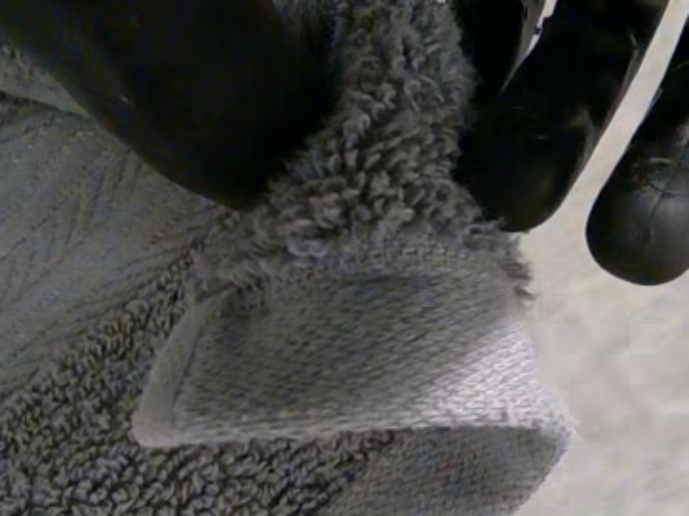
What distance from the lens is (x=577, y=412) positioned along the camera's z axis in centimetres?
65.3

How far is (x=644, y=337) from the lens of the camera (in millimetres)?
629

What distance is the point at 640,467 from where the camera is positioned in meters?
0.64

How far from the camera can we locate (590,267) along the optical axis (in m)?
0.64

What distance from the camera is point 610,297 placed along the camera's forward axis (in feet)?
2.09

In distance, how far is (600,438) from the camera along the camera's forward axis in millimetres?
647

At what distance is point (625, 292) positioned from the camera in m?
0.63

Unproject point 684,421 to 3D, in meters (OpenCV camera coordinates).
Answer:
(0.293, 0.141, 0.619)

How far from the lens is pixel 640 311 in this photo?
629 mm

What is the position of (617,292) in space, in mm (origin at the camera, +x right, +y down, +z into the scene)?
(238, 30, 635)

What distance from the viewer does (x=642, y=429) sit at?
2.076 feet
